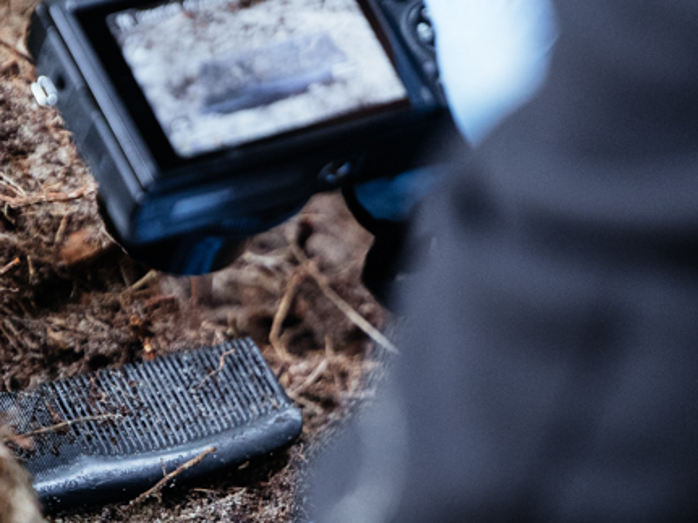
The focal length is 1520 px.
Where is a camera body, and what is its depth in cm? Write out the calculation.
Position in the image: (243, 86)
Opposite edges: (72, 136), (429, 28)
Size in the image = sqrt((429 - 72)^2 + (136 - 28)^2) = 373 px
Actual size ≈ 9.7 cm
Distance from the camera = focal length * actual size / size in the image = 1520 * 9.7 / 373 = 39.5 cm
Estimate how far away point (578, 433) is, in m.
0.267
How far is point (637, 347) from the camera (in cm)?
26.1
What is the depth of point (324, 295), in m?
0.569
